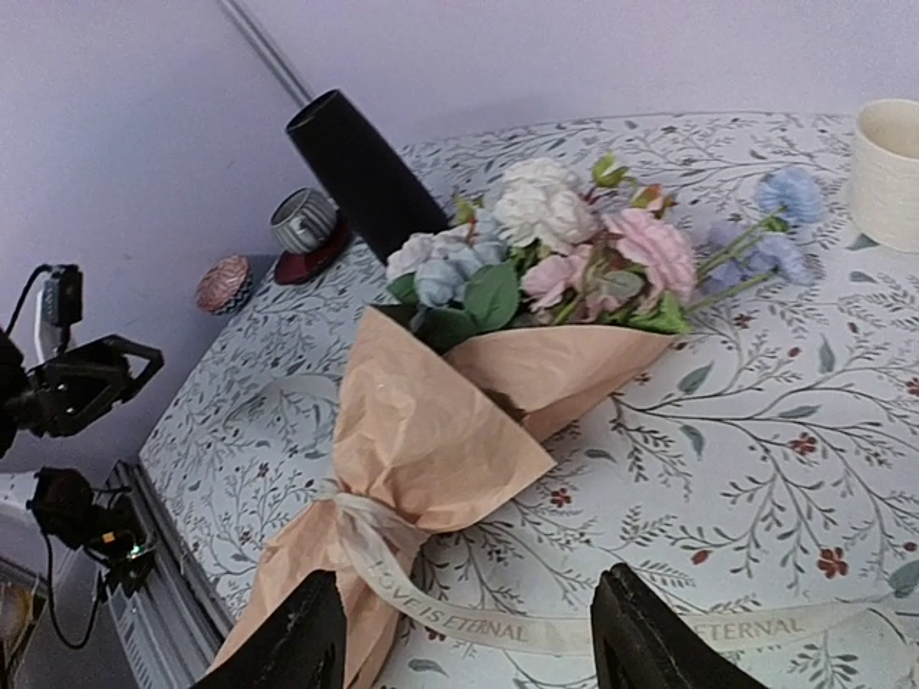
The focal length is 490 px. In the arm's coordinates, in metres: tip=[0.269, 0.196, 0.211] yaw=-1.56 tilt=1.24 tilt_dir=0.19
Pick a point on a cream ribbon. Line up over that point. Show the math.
Cream ribbon: at (368, 523)
Going straight down, the gripper lands at: (638, 649)
Offset right in the image ≈ -0.130 m
Offset up in the image ≈ 0.083 m
Image right, in the arm's axes = (cos(yaw), sin(yaw)) = (cos(-1.56), sin(-1.56)) = (0.011, -1.000)
Image up, in the arm's axes = (-sin(yaw), cos(yaw)) = (1.000, 0.011)
Move = offset right × image right + offset up × image up = -0.130 × (0.011, -1.000) + 0.083 × (1.000, 0.011) = (0.082, 0.131) m
New position = tip + move = (0.269, 0.196) + (0.082, 0.131) = (0.351, 0.327) m
Distance to move = √(0.082² + 0.131²) = 0.155 m
Lined up before the move (within 0.02 m)? 0.155 ≥ 0.02, so no
